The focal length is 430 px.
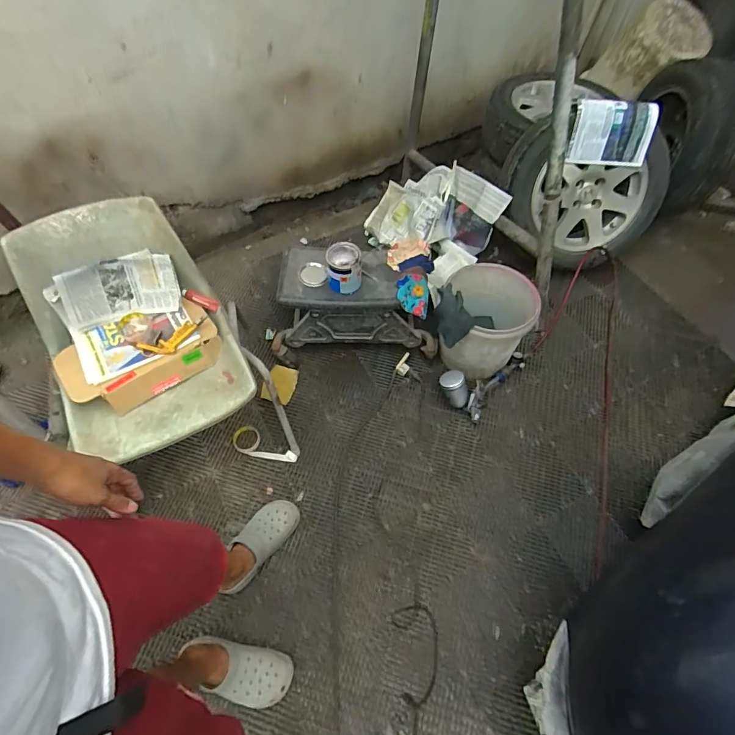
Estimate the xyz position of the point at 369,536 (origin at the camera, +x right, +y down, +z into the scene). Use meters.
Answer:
(0.006, 0.492, 1.260)

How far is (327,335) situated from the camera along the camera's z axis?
1446mm

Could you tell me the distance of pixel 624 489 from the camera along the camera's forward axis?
1298mm

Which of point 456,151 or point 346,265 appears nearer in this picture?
point 346,265

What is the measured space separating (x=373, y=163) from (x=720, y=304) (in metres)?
1.606

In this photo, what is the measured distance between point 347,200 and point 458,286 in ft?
3.273

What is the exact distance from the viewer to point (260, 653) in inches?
42.55

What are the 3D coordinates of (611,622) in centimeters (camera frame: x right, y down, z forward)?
(42.2, 44.1, 75.0)

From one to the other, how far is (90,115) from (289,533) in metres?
1.473

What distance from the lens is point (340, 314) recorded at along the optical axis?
53.56 inches

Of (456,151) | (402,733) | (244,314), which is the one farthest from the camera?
(456,151)

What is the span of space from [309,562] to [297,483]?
0.229 metres

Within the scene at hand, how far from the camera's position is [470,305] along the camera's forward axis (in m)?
1.405

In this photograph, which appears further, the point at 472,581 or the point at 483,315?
the point at 483,315

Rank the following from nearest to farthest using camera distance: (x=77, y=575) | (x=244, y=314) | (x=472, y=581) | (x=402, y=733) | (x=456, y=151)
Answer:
(x=77, y=575) → (x=402, y=733) → (x=472, y=581) → (x=244, y=314) → (x=456, y=151)

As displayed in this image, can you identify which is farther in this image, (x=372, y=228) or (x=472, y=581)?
(x=372, y=228)

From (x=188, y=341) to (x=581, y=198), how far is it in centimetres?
137.8

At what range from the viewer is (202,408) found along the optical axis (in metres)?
1.099

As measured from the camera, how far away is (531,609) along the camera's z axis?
1147 mm

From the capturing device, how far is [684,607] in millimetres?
628

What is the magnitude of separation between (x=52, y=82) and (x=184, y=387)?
103.2 centimetres

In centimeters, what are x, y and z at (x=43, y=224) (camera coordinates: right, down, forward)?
(-75.8, -33.4, 101.7)

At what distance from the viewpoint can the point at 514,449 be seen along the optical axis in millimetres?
1385
